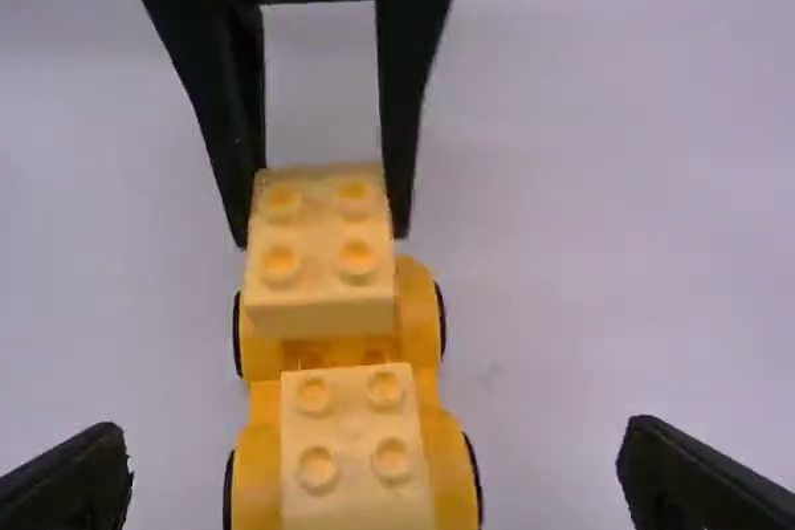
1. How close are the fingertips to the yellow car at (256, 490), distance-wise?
about 3.7 centimeters
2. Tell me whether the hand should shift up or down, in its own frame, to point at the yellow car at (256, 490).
down
